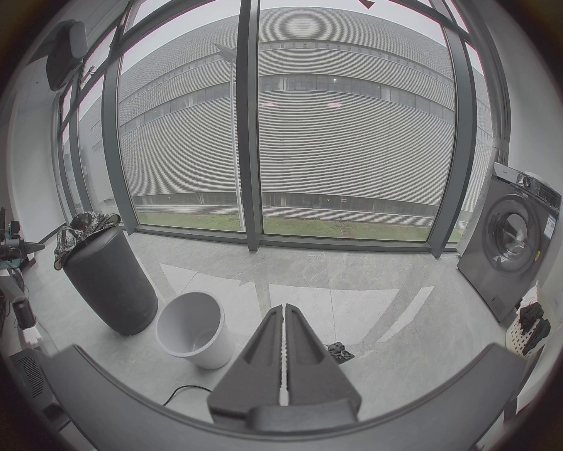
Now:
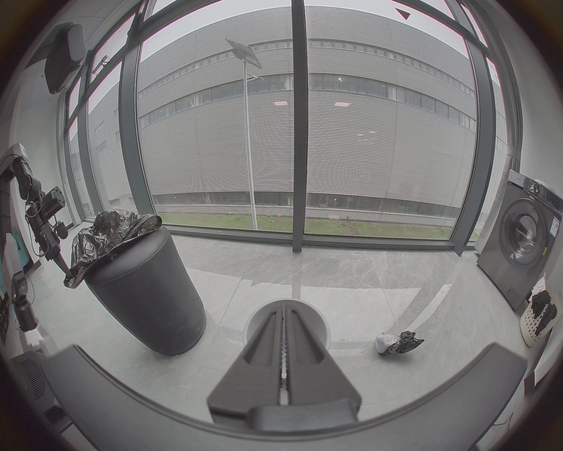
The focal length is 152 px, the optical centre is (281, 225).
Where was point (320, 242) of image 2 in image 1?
[277, 243]
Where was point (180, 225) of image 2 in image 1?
[156, 224]
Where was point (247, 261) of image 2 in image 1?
[205, 259]
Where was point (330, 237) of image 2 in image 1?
[289, 238]
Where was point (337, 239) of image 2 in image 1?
[295, 240]
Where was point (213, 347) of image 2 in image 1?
[157, 331]
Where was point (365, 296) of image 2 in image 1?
[309, 299]
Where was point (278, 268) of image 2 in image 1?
[230, 266]
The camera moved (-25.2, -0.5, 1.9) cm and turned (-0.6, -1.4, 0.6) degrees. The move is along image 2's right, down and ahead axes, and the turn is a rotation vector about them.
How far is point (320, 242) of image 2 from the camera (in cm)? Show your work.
Same point in image 1: (277, 243)
Lens distortion: small
Corrected for the turn = (277, 243) rotated by (0.6, 1.4, -0.6) degrees = (281, 241)
Parallax in x = 281 - 320 = -39 px
Pixels from centre = 281 - 281 = 0 px
Depth = (focal length × move right - pixels from centre × move ahead) / parallax = (152 × (-25.2) - 0 × 1.9) / (-39) = (-3830.4 - 0) / (-39) = -3830.4 / (-39) = 98.2 cm
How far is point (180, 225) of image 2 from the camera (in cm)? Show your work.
Same point in image 1: (156, 224)
Lens distortion: too large to triangulate
Depth ≈ 121.4 cm
